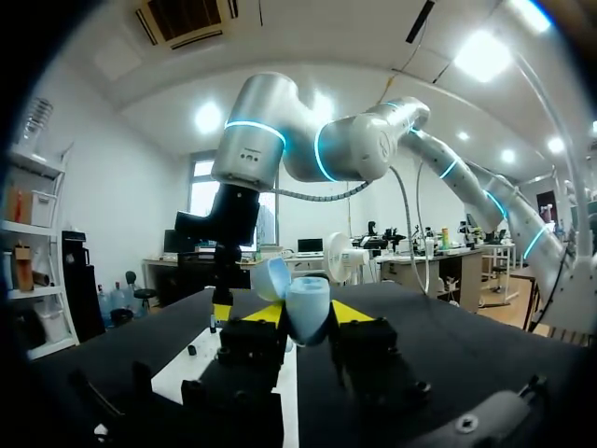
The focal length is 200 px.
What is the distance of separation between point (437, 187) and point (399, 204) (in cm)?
90.2

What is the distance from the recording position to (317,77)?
1453 mm

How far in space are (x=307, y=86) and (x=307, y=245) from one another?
174.0 centimetres

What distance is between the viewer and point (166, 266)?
2222 millimetres

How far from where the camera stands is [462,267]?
137.1 centimetres

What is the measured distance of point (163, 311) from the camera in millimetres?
336

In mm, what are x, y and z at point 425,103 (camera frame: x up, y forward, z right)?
(1430, 1600, 1356)

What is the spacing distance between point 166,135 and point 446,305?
3.174m

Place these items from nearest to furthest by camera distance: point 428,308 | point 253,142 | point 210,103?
point 253,142
point 428,308
point 210,103

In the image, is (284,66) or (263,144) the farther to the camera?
(284,66)

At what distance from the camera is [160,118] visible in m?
1.598

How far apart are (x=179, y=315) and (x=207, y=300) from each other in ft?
0.518

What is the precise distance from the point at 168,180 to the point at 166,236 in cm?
95.2

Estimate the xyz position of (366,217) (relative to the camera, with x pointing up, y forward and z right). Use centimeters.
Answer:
(16.3, 278.4, 86.0)

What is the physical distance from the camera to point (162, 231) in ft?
7.671

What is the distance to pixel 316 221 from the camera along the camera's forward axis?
282.8 centimetres

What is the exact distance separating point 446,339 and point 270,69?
201.7cm

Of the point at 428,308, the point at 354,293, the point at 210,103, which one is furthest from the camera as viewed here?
the point at 210,103

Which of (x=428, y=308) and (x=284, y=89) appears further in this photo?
(x=428, y=308)

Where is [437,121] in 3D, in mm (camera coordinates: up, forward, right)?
(1412, 1900, 1722)

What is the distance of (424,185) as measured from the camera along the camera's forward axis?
2.816 metres

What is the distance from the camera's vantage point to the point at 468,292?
4.397 ft
